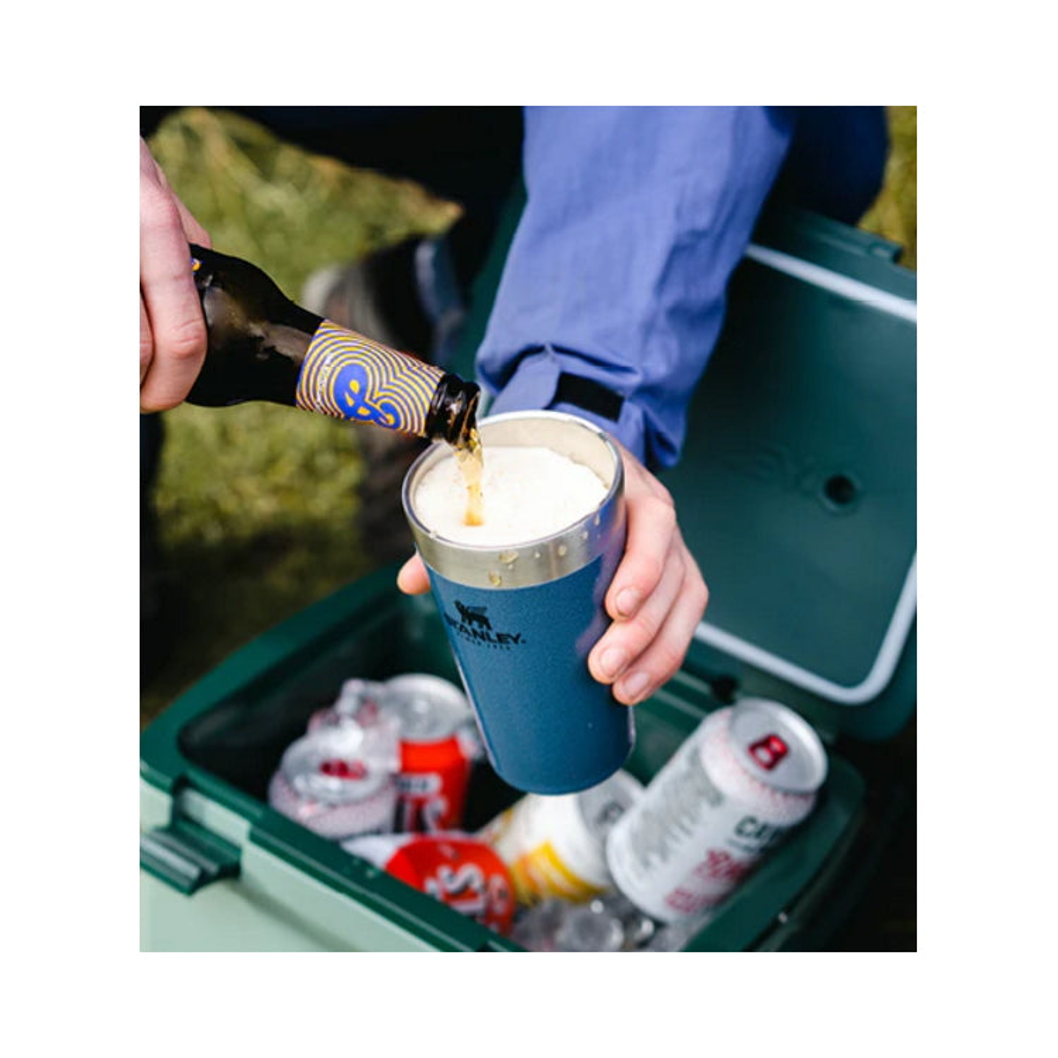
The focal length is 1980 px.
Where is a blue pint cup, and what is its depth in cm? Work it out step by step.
Position in the image: (533, 615)
Edge pixels: (517, 412), (550, 793)
Apparent size = sqrt((550 - 517)**2 + (793 - 412)**2) = 382 px
Physical size ~ 16.1 cm
Depth = focal length * physical size / apparent size = 1980 * 16.1 / 382 = 83.5 cm
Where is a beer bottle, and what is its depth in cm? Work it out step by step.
Position in the image: (315, 360)
Edge pixels: (202, 309), (476, 430)
Apparent size = sqrt((476 - 202)**2 + (430 - 309)**2) = 300 px
Physical size ~ 12.5 cm
Depth = focal length * physical size / apparent size = 1980 * 12.5 / 300 = 82.5 cm
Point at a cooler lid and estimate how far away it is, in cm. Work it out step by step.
Position in the image: (806, 467)
Edge pixels: (801, 700), (814, 217)
Apparent size = sqrt((814 - 801)**2 + (700 - 217)**2) = 483 px
Physical size ~ 26.5 cm
Depth = focal length * physical size / apparent size = 1980 * 26.5 / 483 = 108.6 cm
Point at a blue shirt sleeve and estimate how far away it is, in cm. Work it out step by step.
Position in the image: (628, 257)
Edge pixels: (563, 409), (690, 107)
Apparent size = sqrt((690 - 563)**2 + (409 - 107)**2) = 328 px
Physical size ~ 16.1 cm
Depth = focal length * physical size / apparent size = 1980 * 16.1 / 328 = 97.2 cm
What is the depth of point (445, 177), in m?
1.279
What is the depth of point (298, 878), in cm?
98.2
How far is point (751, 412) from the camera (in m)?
1.090
